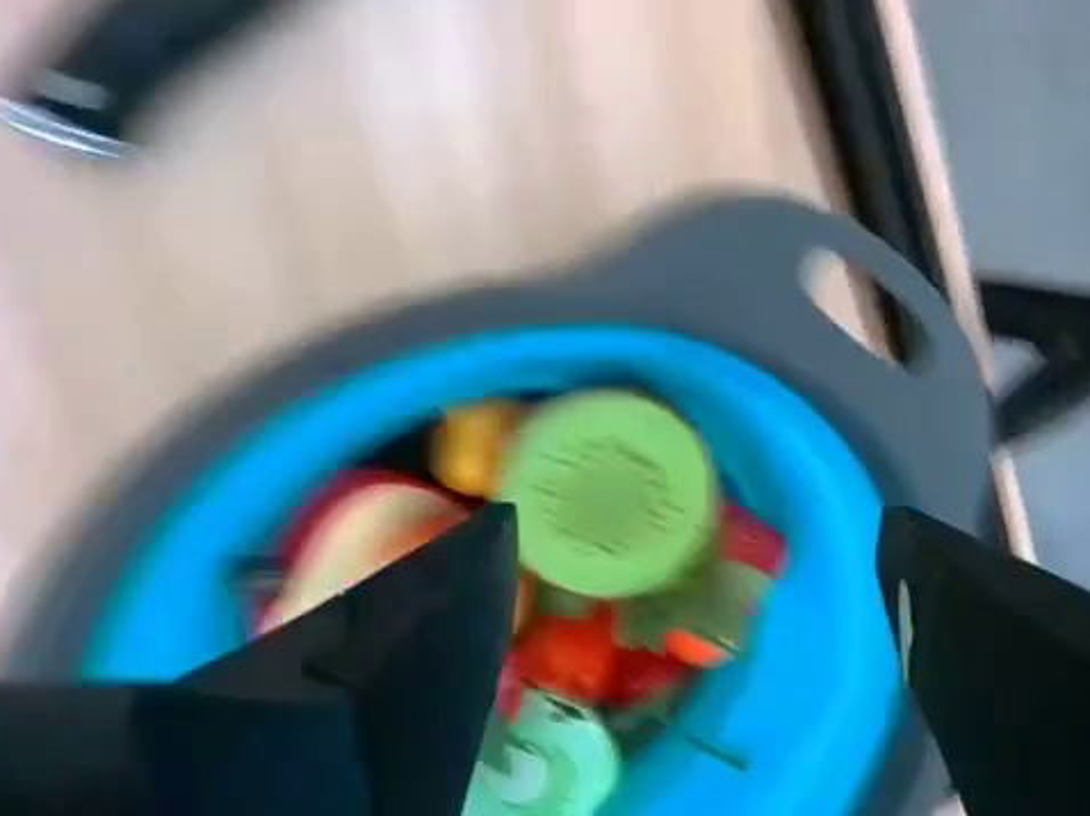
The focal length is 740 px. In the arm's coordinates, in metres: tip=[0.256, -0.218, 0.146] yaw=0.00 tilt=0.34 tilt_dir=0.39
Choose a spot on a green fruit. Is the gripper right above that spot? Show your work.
Green fruit: pixel (605, 491)
Going straight down, the gripper lands at: (606, 443)
Error right in the picture ~ 0.000 m
Error up in the picture ~ -0.011 m
Picture right, in the arm's axes = (cos(yaw), sin(yaw)) = (cos(0.00), sin(0.00)) = (1.000, 0.000)
Picture up, in the arm's axes = (-sin(yaw), cos(yaw)) = (0.000, 1.000)
Move = error right * picture right + error up * picture up = 0.000 * (1.000, 0.000) + (-0.011) * (0.000, 1.000) = (0.000, -0.011) m
New position = tip + move = (0.256, -0.218) + (0.000, -0.011) = (0.256, -0.229) m
Distance to move = sqrt(0.000**2 + (-0.011)**2) = 0.011 m
Lined up (within 0.02 m)? 0.011 < 0.02, so yes
